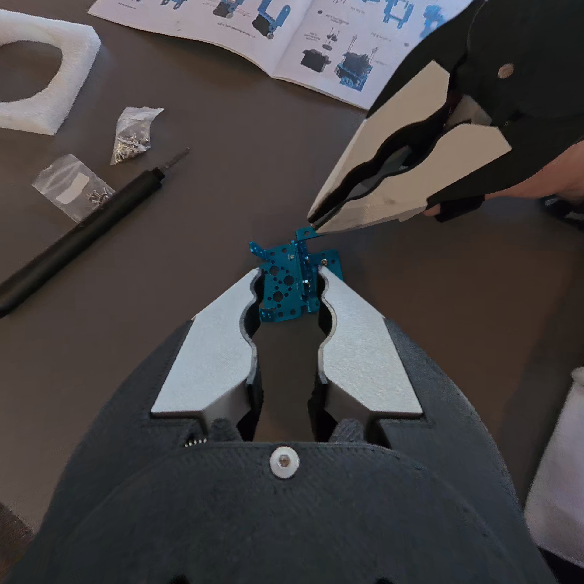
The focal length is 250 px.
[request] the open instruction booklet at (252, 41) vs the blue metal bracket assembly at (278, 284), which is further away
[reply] The open instruction booklet.
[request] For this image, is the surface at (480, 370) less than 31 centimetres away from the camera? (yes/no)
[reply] Yes.
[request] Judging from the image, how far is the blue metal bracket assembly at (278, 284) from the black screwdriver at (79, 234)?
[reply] 15.4 centimetres.
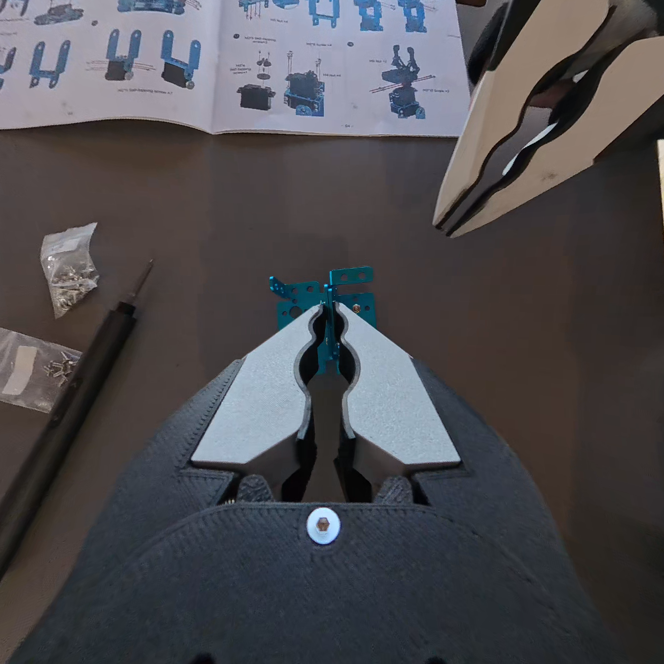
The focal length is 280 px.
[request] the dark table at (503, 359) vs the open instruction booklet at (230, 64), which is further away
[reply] The open instruction booklet.
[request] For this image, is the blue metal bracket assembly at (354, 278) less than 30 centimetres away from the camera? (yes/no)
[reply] Yes.
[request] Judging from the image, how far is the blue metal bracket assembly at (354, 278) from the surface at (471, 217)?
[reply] 6.8 centimetres.
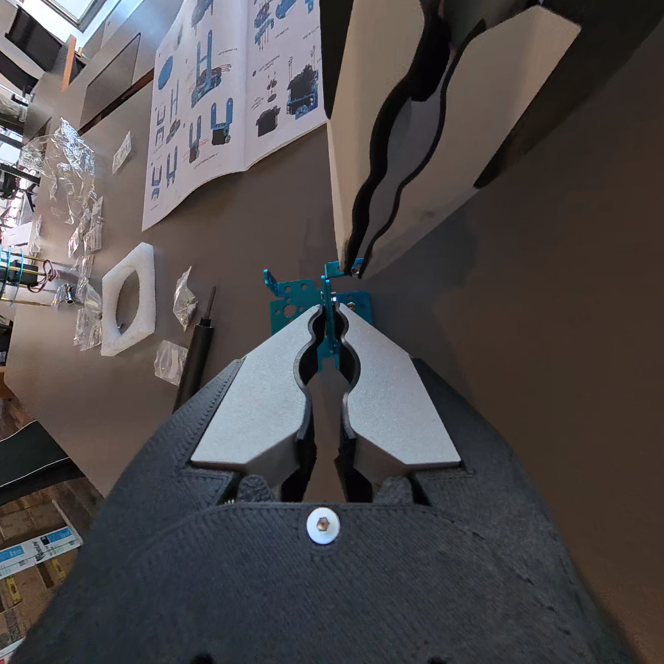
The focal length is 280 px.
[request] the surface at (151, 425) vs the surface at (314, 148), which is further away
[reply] The surface at (151, 425).
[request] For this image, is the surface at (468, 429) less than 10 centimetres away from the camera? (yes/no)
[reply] Yes.
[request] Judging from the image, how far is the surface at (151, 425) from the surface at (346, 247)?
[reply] 30.5 centimetres.
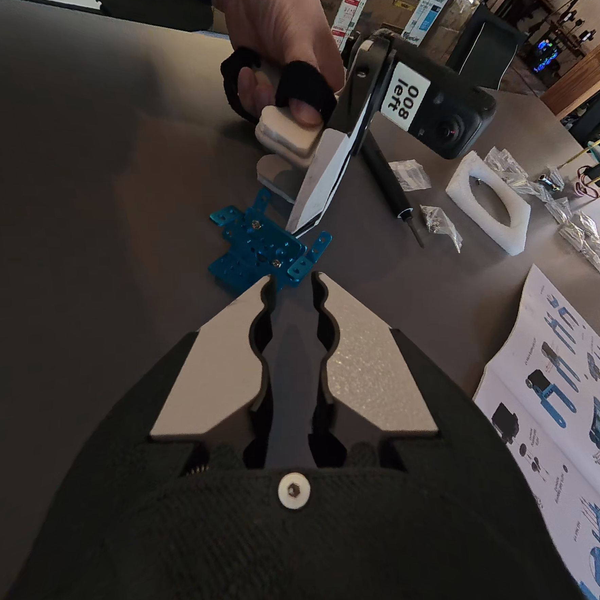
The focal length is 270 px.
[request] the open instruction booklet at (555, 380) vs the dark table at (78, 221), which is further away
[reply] The open instruction booklet.
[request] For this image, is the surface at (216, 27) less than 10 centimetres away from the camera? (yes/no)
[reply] No.
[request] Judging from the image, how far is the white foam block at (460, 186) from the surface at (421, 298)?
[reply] 17.3 centimetres.
